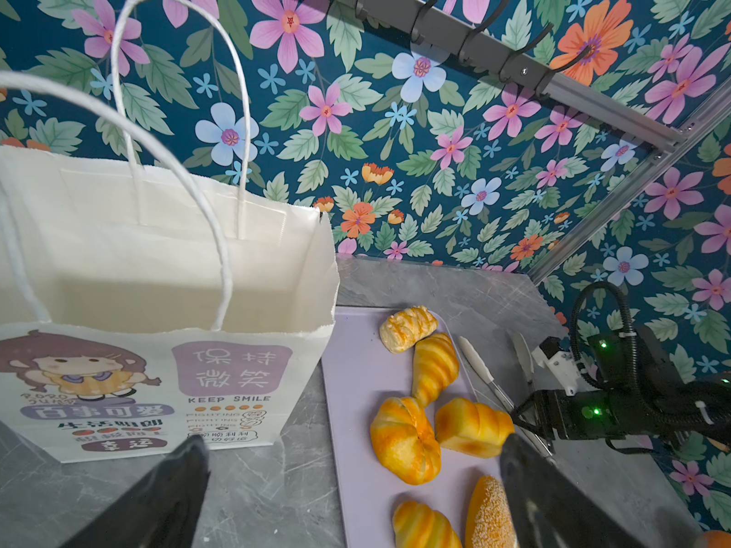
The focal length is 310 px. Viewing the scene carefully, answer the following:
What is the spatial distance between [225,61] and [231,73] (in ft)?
0.044

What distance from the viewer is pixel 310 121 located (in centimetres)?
46.9

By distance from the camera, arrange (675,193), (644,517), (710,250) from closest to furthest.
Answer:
(644,517) < (710,250) < (675,193)

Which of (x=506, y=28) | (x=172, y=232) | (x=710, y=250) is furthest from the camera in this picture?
(x=710, y=250)

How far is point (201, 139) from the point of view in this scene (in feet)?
1.463

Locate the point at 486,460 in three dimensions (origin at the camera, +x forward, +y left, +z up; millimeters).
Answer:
(479, -188, -271)

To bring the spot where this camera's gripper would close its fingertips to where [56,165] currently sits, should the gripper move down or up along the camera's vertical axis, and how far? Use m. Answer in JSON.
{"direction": "up", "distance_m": 0.120}

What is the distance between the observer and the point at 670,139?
0.630 m

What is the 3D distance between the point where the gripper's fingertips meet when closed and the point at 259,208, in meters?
0.209

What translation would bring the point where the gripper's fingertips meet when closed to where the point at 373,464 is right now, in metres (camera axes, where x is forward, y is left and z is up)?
(0.318, -0.013, -0.189)

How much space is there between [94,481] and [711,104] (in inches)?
43.53

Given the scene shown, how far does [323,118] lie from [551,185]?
1.724 ft

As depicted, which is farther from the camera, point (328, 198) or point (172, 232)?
point (328, 198)

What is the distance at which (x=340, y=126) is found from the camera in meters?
0.487

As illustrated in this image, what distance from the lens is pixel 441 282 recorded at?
72.2cm

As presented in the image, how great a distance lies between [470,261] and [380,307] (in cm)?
35.2

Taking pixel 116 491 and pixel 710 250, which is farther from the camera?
pixel 710 250

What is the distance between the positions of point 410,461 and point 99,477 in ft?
1.128

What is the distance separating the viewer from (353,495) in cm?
38.1

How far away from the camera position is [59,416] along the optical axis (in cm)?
22.0

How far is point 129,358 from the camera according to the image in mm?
183

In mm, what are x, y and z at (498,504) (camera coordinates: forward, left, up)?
(391, -168, -274)

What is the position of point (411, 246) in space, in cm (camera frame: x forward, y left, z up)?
(72.3, -10.5, 6.0)

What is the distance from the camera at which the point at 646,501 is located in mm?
551

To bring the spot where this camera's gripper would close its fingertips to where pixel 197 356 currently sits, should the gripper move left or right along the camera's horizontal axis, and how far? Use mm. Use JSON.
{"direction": "left", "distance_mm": 101}

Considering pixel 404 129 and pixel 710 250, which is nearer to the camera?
pixel 404 129

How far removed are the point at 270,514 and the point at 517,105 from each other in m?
0.668
